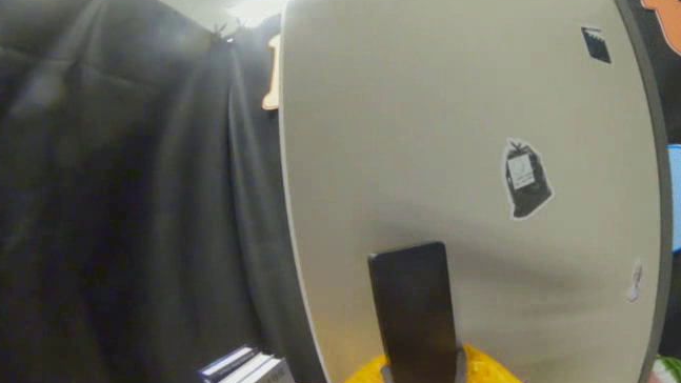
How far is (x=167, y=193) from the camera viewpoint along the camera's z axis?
34.18 inches

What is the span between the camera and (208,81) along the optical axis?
1020mm

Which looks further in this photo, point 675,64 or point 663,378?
point 675,64

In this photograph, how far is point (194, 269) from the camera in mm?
907

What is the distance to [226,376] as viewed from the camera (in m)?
0.55

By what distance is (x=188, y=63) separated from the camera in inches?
36.74

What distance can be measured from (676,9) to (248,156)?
4.436 ft

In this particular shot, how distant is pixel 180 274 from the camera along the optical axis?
858mm

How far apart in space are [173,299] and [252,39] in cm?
94.5

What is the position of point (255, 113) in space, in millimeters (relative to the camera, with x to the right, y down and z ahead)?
(-284, -282, 1063)

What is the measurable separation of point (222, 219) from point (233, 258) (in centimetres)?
14.0

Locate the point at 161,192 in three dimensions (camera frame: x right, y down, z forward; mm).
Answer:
(-491, -5, 845)

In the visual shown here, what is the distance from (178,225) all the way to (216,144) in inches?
12.46

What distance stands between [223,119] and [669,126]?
1.27m

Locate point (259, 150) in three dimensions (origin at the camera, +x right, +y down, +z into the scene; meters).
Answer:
(-0.259, -0.143, 1.059)

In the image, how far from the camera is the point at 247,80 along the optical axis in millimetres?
1073

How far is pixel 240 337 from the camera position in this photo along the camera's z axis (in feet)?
3.21

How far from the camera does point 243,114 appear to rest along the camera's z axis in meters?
1.08

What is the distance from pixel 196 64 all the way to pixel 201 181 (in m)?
0.41
